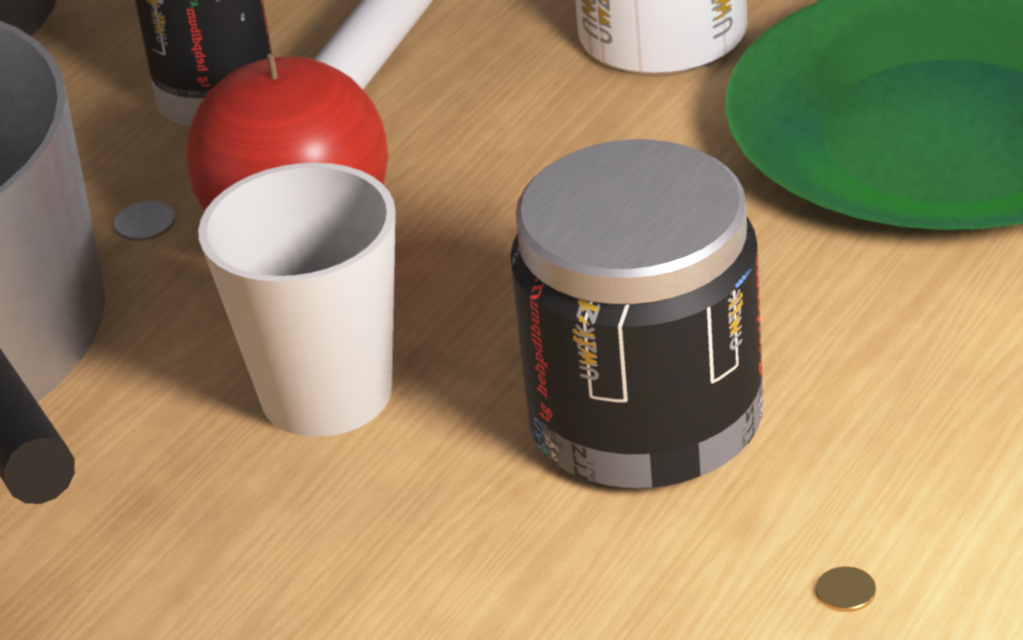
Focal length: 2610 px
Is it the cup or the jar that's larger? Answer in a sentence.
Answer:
Of the cup and the jar, the bigger one in real life is the jar.
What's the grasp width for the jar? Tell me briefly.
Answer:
The jar measures 8.3 cm across.
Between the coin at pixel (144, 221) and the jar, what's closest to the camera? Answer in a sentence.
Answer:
From the camera's viewpoint, the closer of the coin at pixel (144, 221) and the jar is the jar.
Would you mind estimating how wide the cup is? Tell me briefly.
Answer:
The cup is approximately 6.1 cm in width.
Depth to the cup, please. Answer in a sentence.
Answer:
The estimated depth of the cup from the camera is 91.4 cm.
